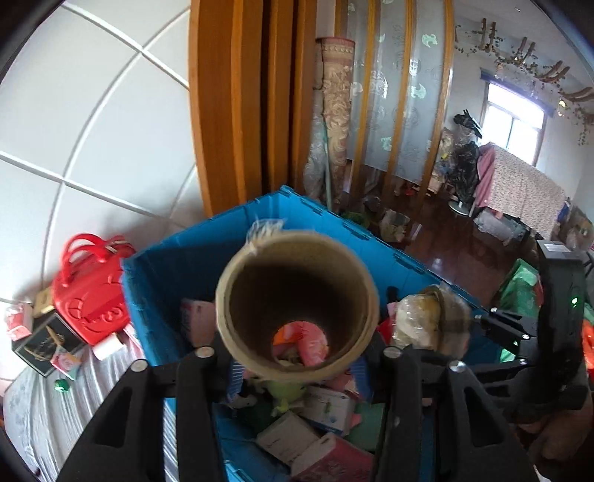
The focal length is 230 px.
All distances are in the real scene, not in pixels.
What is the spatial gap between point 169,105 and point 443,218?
322.7 centimetres

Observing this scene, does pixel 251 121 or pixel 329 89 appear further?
pixel 329 89

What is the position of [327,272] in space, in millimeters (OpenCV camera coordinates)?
(11, 8, 82)

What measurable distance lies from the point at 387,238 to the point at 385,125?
27.01 inches

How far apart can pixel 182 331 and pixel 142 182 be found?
0.50 m

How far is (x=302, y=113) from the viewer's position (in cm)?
79.4

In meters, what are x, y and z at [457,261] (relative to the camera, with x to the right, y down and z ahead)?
(1.739, 0.115, 2.012)

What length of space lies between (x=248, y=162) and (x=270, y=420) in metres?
0.72

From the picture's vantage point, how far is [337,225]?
449mm

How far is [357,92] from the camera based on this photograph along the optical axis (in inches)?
40.73

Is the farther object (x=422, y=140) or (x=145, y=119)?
(x=422, y=140)

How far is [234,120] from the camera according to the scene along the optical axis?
2.030ft

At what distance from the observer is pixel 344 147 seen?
3.569 ft

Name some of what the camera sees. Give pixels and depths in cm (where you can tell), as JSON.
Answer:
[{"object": "black box", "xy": [41, 345]}, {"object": "cardboard tube", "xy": [256, 315], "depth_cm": 9.2}, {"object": "red toy handbag", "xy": [89, 297]}, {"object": "striped cloth", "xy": [37, 415]}, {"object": "blue crate", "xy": [260, 211], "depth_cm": 52.6}, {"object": "green bead", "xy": [61, 386]}]

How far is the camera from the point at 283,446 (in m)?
0.26

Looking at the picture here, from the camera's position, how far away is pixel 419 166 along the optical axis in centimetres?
109.4

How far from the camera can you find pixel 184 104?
559 millimetres

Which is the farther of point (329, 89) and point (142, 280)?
point (329, 89)
